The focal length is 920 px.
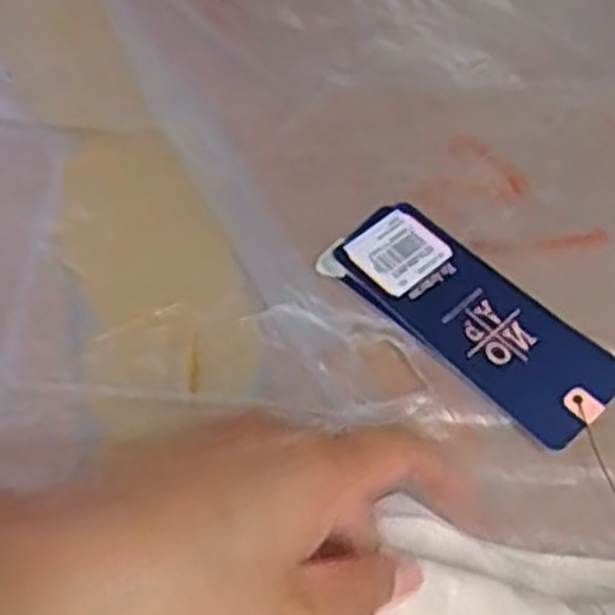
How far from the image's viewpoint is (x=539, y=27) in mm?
442

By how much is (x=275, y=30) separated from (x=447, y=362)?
7.67 inches

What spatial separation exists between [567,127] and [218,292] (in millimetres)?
177

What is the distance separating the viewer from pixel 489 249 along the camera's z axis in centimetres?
38.0

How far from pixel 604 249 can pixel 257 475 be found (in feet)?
0.684

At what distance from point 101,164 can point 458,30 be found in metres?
0.183

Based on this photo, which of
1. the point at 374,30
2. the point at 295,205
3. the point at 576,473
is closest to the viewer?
the point at 576,473

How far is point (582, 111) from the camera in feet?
1.366

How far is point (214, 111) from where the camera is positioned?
0.409 metres

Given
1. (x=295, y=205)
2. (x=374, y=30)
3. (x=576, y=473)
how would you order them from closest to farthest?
1. (x=576, y=473)
2. (x=295, y=205)
3. (x=374, y=30)

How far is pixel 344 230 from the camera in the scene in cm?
38.0

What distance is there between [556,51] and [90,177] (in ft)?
0.733

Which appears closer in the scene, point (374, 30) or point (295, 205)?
point (295, 205)

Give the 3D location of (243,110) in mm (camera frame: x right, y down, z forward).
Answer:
(-29, -88, 411)

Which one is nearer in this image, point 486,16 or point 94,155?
point 94,155

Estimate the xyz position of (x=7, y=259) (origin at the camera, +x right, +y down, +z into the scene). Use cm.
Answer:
(-11.9, -1.9, 36.4)

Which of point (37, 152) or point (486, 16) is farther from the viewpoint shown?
point (486, 16)

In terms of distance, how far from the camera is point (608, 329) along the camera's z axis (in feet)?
1.179

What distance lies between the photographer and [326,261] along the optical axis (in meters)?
0.371

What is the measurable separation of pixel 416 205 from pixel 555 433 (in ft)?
0.374

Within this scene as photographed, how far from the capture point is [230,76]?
16.68 inches

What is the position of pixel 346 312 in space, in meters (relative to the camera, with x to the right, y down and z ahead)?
(0.015, 0.002, 0.360)

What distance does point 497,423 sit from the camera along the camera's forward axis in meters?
0.338
